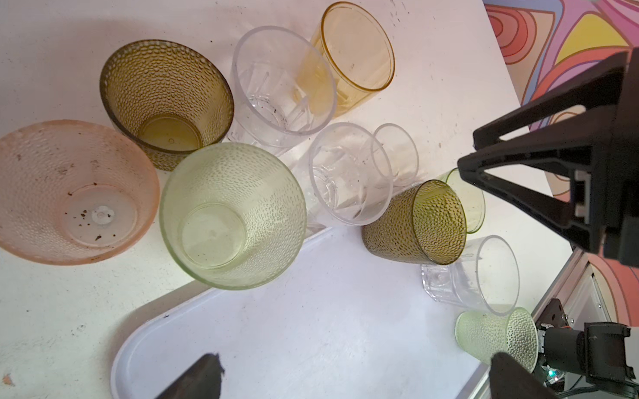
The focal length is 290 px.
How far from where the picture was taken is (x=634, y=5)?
445mm

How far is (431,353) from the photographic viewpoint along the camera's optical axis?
1.147 feet

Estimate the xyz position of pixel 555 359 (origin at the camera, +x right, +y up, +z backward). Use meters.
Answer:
(0.366, -0.232, -0.400)

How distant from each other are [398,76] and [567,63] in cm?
42.0

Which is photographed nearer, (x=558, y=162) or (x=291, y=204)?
(x=558, y=162)

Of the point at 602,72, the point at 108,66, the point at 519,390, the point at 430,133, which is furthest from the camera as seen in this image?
the point at 430,133

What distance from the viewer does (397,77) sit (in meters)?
0.422

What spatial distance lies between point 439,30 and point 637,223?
494 mm

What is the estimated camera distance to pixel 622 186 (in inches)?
3.97

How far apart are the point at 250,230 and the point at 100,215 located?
0.106 meters

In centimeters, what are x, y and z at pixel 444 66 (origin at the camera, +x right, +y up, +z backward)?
(21.7, 21.4, -48.3)

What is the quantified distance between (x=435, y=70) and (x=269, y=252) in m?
0.419

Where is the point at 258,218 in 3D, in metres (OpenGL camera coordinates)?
(-0.048, -0.015, -0.247)

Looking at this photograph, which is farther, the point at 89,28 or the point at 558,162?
the point at 89,28

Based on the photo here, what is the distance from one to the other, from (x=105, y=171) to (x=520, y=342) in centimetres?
43.6

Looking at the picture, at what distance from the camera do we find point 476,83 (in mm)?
521

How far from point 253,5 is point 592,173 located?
0.349m

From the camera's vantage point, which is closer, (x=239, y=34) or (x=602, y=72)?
(x=602, y=72)

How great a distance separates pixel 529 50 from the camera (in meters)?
0.594

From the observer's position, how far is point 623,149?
0.095 metres

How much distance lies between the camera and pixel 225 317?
0.848 feet

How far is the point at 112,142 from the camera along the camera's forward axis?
18.8 centimetres

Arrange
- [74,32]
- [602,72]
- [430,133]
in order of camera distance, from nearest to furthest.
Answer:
[602,72] < [74,32] < [430,133]
